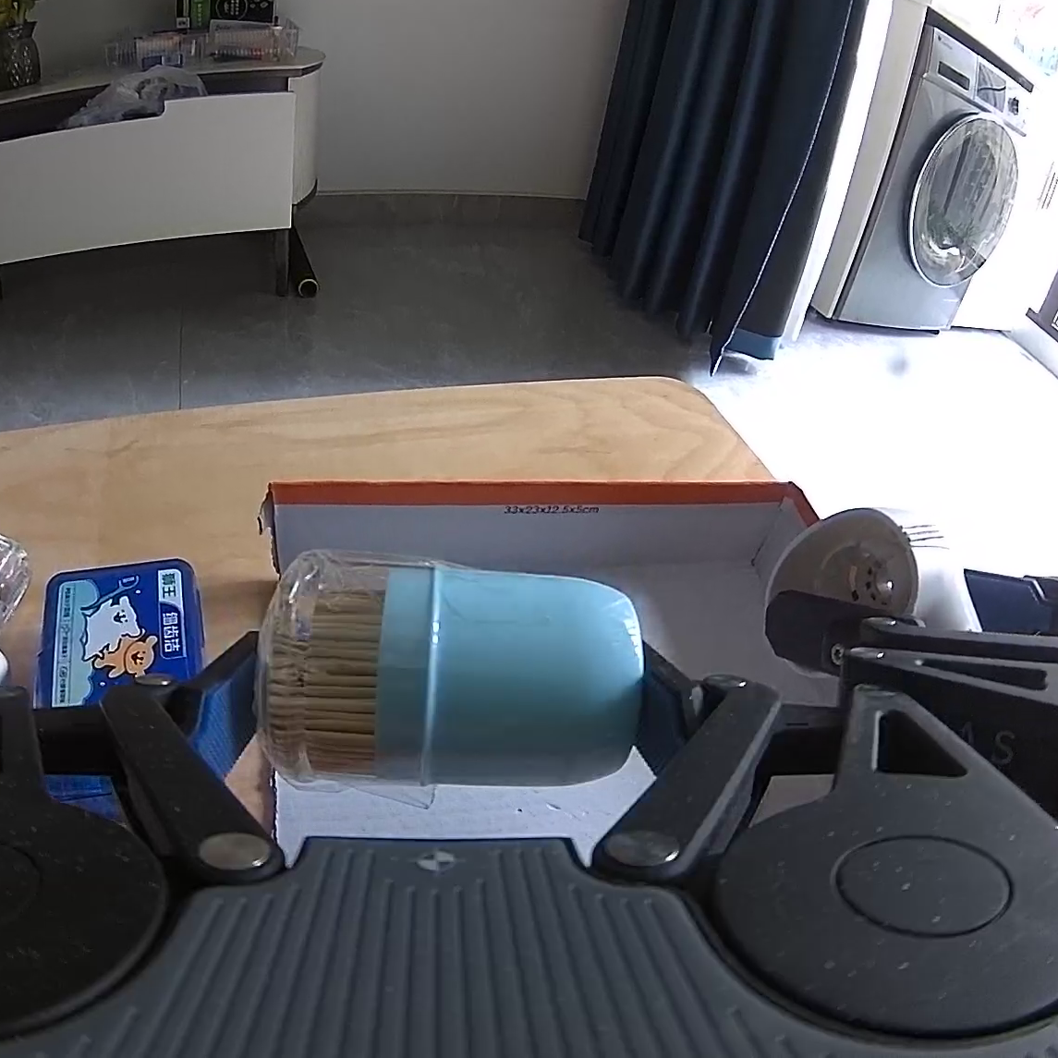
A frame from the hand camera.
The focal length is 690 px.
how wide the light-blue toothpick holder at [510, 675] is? To grasp the light-blue toothpick holder at [510, 675], the gripper must open about 4.0 cm.
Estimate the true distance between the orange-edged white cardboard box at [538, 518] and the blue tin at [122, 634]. The 3D distance between the orange-edged white cardboard box at [538, 518] and the blue tin at [122, 634] comes to 16.2 cm.
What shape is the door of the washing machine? The washing machine's door is round.
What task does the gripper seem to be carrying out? moving a toothpick container
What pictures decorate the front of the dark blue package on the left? cartoon animals
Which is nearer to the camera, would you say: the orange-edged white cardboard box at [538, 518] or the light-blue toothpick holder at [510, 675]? The nearer to the camera, of the orange-edged white cardboard box at [538, 518] and the light-blue toothpick holder at [510, 675], is the light-blue toothpick holder.
